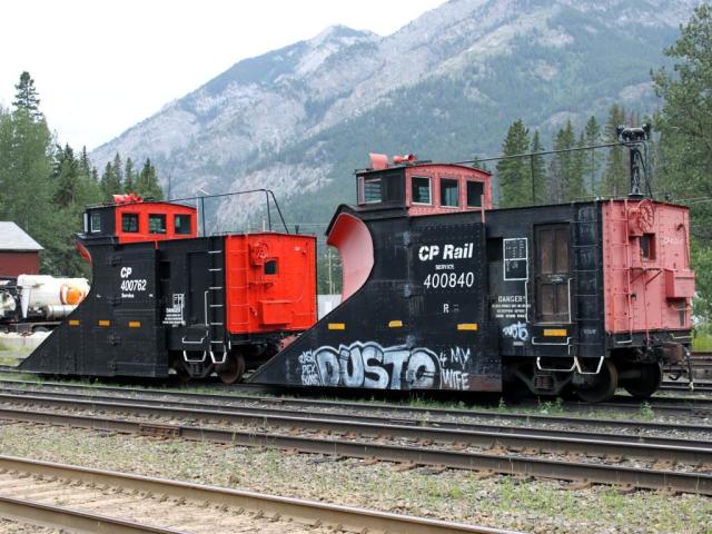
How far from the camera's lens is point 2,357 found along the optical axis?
30.4 metres

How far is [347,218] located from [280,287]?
350 centimetres

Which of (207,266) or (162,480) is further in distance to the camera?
(207,266)

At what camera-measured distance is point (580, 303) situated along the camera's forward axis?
14430 millimetres

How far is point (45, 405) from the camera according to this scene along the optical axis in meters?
17.2

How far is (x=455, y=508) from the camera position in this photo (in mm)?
8516

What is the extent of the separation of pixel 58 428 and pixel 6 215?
198 ft

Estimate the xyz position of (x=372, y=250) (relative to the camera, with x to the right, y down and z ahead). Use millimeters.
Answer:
(295, -295, 17000)

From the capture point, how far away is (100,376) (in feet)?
73.4

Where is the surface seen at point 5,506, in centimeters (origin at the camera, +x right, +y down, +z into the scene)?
(-333, 227, 881)

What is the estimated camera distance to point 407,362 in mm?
16312

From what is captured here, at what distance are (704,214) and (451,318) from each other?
92.0 feet

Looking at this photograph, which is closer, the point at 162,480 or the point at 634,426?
the point at 162,480

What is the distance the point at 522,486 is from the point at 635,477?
3.65 ft

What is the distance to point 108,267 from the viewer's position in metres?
21.6

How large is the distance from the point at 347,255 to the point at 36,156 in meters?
58.9

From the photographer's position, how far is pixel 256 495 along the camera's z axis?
8.52m

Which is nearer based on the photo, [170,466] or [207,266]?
[170,466]

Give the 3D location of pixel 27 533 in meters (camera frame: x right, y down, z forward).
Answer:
(-2.90, 2.35, 8.20)

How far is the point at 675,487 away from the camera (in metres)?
8.92

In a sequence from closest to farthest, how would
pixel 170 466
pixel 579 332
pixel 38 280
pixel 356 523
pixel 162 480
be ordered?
pixel 356 523 < pixel 162 480 < pixel 170 466 < pixel 579 332 < pixel 38 280

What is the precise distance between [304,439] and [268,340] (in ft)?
27.8

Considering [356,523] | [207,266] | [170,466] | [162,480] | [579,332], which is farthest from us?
[207,266]
